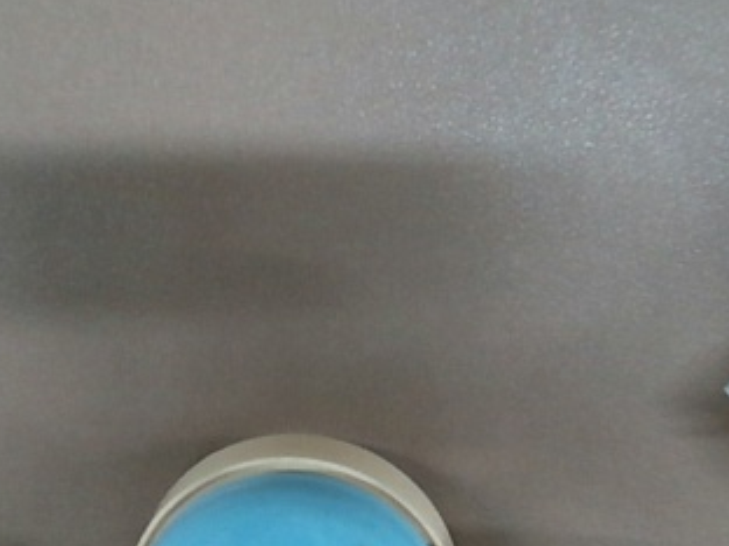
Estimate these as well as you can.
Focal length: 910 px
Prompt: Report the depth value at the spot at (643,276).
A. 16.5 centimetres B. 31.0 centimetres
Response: A.

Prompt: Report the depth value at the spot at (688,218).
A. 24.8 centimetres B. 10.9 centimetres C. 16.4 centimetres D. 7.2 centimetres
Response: C.

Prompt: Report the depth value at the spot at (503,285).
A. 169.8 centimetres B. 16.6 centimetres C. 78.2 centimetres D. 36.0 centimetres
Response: B.

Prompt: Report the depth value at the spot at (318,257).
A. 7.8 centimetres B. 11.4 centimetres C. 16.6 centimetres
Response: C.

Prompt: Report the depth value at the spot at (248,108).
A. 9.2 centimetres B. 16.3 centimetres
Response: B.

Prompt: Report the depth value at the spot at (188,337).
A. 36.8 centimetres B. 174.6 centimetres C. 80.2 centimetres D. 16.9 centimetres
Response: D.

